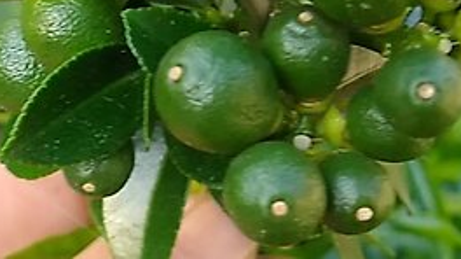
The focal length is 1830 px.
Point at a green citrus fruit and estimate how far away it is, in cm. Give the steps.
Position in the image: (217, 93)
Edge pixels: (161, 60), (276, 128)
Size in pixels = √((276 - 161)² + (128 - 60)²) = 134 px
Real size ≈ 2.0 cm
Distance from the camera = focal length × real size / size in pixels = 1830 × 2.0 / 134 = 27.3 cm
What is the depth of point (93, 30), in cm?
29.7
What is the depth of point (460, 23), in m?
0.29
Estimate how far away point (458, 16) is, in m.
0.29
